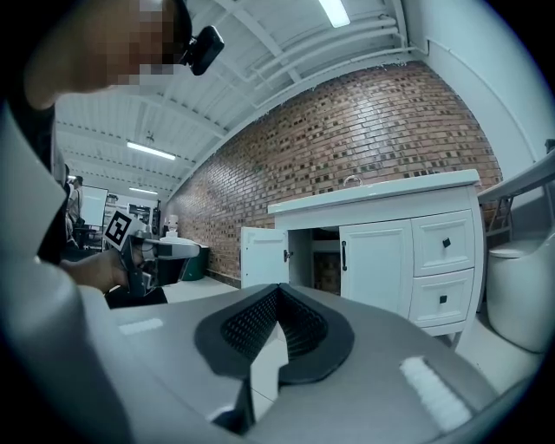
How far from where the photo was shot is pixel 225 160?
187.4cm

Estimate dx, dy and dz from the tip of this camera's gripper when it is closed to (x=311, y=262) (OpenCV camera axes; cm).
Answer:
(26.0, 27.2, 86.0)

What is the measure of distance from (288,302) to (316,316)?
30 mm

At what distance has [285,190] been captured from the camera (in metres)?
1.234

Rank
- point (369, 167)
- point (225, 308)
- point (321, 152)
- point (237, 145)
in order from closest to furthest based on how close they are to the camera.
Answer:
point (225, 308), point (369, 167), point (321, 152), point (237, 145)

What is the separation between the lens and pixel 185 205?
2751 mm

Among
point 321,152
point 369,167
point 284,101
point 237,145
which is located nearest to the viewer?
point 369,167

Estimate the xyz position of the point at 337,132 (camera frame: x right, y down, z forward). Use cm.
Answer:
(51.4, -76.6, 96.3)

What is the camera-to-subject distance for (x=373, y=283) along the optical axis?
16.81 inches

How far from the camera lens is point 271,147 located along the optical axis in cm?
136.0

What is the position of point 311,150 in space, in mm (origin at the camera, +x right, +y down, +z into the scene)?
(300, -634, 1094)

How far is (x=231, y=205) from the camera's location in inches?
67.16

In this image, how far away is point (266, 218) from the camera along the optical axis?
1.350m

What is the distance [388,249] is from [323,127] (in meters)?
1.147

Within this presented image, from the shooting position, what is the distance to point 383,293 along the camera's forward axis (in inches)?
15.58

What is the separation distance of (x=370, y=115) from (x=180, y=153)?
3284 mm

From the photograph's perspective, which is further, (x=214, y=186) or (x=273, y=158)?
(x=214, y=186)

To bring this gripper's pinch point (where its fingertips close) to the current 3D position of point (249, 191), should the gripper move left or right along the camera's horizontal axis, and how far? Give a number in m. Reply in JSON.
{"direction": "left", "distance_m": 0.345}

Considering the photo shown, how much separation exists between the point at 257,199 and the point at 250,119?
1.236 m

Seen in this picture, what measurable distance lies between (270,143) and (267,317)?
1.607 metres

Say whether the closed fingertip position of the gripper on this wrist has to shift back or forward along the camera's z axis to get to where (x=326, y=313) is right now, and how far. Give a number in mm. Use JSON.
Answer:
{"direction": "back", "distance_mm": 44}

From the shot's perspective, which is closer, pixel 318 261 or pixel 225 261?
pixel 318 261

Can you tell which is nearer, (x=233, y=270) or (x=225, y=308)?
(x=225, y=308)

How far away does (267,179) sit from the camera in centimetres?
137.0

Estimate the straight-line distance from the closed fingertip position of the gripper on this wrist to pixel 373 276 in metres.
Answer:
0.531

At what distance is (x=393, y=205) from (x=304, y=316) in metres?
0.570

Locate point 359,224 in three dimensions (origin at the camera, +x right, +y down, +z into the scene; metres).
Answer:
(0.334, 0.017, 0.494)
